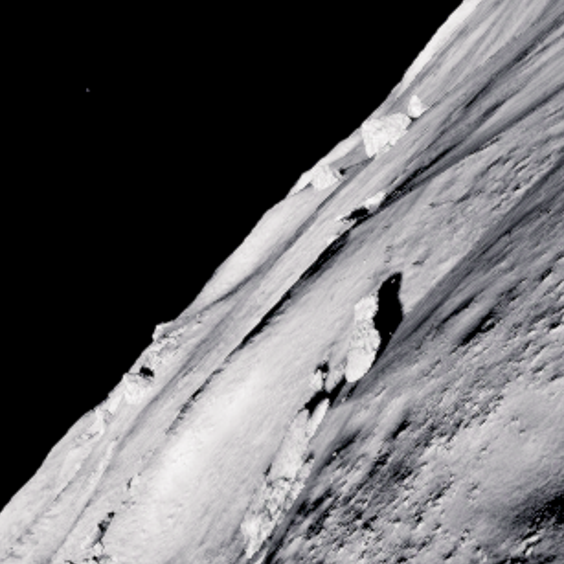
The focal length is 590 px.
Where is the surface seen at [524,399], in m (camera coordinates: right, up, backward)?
(1.97, -1.01, -4.99)

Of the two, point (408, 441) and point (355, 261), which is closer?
point (408, 441)

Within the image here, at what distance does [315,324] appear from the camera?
1481cm

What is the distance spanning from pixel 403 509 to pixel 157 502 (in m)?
14.0

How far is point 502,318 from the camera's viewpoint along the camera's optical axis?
255 inches

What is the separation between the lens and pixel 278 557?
23.2ft

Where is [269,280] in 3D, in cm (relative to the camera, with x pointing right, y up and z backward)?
(-93, -19, -3730)

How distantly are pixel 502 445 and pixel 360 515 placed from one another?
1879 mm

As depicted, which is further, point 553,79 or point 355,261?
point 553,79

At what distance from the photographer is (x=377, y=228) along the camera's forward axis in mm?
15489

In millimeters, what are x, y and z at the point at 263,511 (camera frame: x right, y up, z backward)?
(-306, -3944, -9526)

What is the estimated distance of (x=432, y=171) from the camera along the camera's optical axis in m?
17.5

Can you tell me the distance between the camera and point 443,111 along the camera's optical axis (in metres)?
29.2

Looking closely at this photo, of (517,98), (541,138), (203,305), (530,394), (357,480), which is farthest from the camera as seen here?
(203,305)

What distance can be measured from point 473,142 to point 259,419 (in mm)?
9236

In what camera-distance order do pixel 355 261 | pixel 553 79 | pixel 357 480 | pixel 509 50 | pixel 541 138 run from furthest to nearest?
pixel 509 50 > pixel 553 79 > pixel 355 261 > pixel 541 138 > pixel 357 480

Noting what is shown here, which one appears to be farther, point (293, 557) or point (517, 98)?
point (517, 98)

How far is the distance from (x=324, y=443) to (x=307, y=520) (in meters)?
1.77

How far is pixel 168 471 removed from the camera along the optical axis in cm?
1792

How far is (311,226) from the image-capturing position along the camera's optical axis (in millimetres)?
37059

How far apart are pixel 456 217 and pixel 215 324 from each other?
43.7m

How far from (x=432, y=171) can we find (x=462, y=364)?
469 inches

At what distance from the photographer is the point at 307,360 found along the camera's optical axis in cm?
1351
